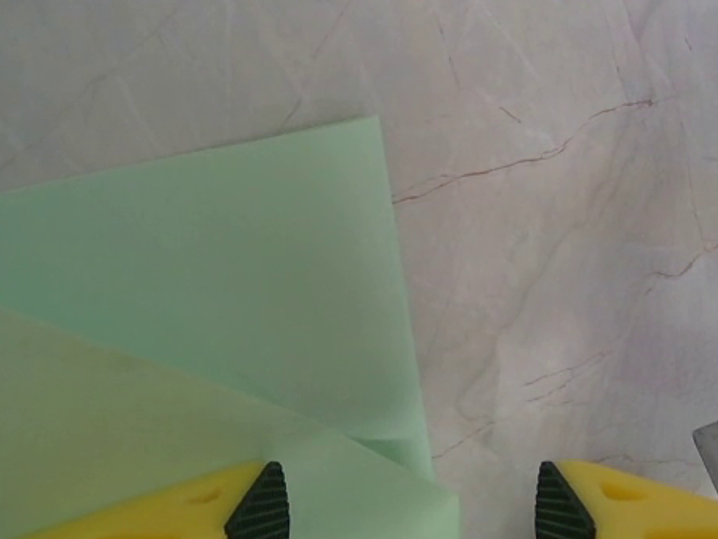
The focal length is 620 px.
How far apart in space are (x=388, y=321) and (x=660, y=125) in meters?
0.095

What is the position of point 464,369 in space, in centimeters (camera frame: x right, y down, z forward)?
(2.0, 1.9, 12.0)

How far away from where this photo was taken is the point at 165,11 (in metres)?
0.076

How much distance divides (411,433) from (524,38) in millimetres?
77

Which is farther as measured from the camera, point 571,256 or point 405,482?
point 571,256

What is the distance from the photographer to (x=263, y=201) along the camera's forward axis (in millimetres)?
88

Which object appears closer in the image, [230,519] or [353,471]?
[230,519]

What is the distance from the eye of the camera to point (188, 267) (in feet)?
0.272

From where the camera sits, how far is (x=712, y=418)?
202 mm

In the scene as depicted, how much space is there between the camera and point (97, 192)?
0.075 metres

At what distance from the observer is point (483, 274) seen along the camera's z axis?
11.8 centimetres

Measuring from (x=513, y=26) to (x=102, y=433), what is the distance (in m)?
0.095

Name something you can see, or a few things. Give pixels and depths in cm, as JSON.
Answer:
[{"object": "folded pale-green paper", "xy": [176, 256], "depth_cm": 8.2}]

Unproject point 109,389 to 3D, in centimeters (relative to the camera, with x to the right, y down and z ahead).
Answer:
(-3.1, 1.5, 7.9)

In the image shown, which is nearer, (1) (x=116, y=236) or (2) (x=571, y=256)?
(1) (x=116, y=236)

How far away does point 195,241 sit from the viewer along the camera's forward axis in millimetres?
83

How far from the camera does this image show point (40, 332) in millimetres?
74

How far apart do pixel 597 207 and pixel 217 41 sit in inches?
3.73
